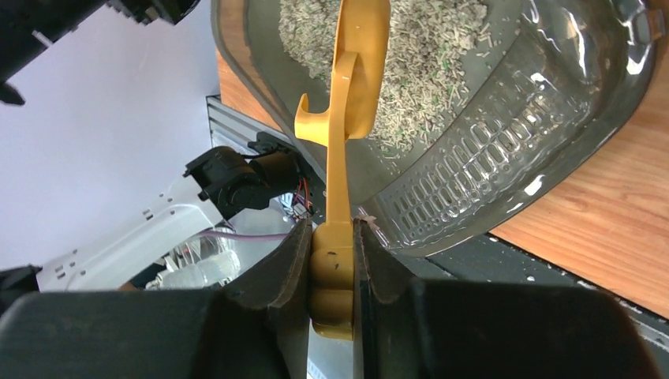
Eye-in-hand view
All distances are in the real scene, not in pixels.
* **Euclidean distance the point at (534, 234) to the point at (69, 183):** 699 millimeters
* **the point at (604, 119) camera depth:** 171 millimeters
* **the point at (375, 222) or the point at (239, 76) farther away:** the point at (239, 76)
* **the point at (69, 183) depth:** 585 millimeters
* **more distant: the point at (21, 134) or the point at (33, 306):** the point at (21, 134)
